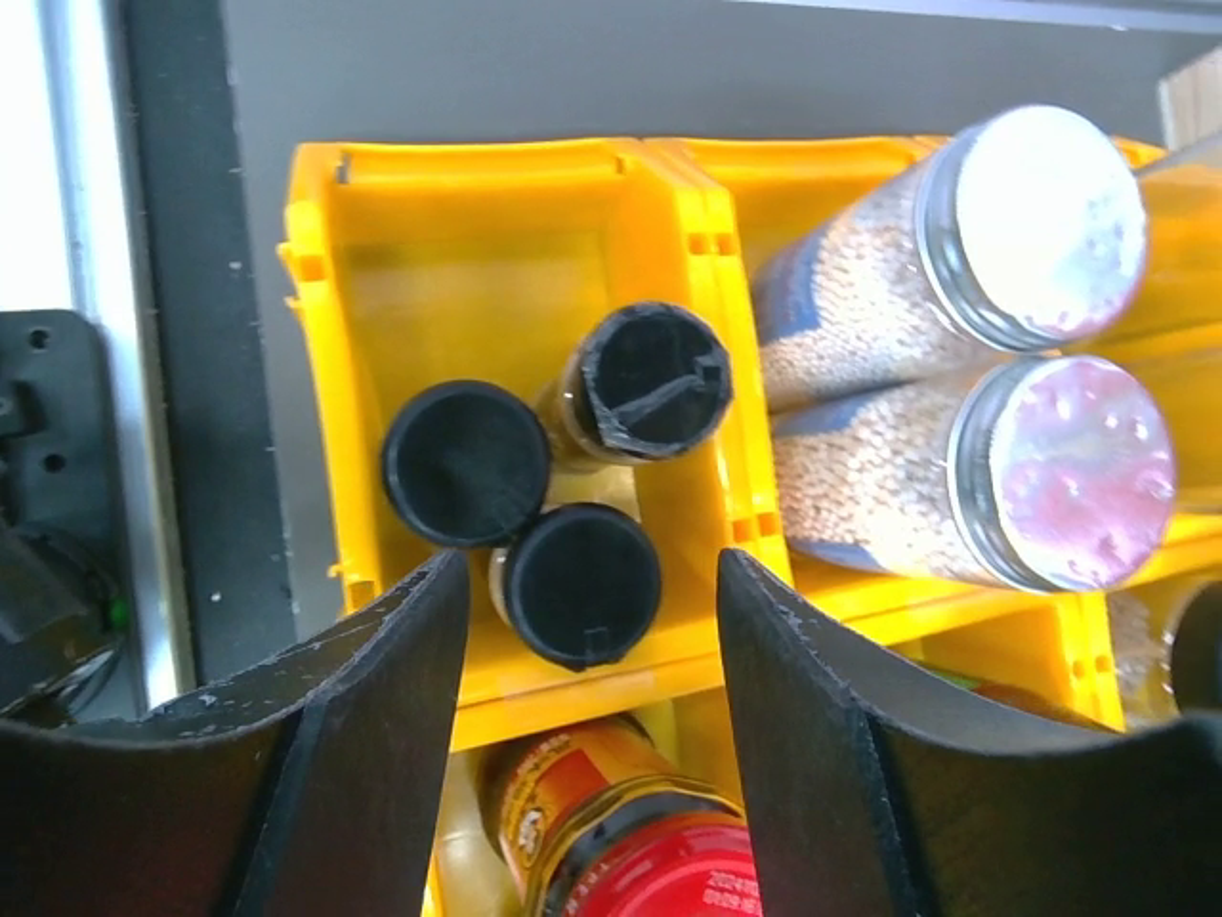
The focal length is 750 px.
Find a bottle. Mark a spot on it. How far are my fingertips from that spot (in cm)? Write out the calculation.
Where the fingertips would meet: pixel (591, 566), depth ≈ 14.9 cm
Bottle: pixel (1003, 247), depth ≈ 17.1 cm
Ahead = object depth - fingertip depth = 17.1 - 14.9 = 2.2 cm
Right of the fingertips ≈ 9.4 cm
Down from the fingertips ≈ -7.0 cm
Distance = √(ahead² + right² + down²) = √(2.2² + 9.4² + (-7.0)²) = 11.9 cm
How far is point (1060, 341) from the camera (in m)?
0.175
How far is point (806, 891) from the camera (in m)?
0.079
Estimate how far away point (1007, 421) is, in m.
0.169
